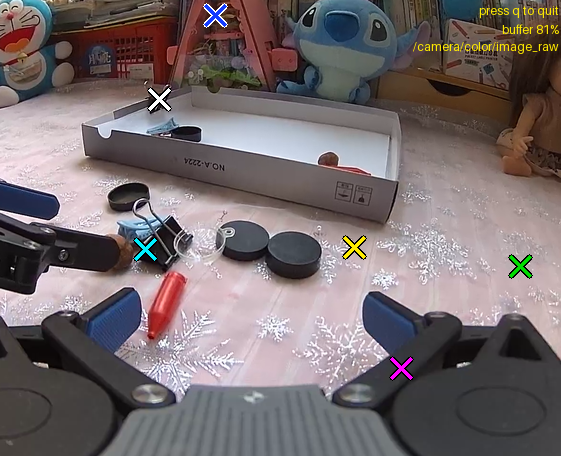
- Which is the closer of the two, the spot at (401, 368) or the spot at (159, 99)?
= spot at (401, 368)
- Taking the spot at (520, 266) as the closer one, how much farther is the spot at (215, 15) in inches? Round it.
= 10
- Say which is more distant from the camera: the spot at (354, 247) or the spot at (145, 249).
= spot at (354, 247)
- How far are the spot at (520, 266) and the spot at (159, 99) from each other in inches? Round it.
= 17
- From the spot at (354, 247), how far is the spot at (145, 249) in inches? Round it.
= 5
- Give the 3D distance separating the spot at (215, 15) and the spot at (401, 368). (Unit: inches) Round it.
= 21
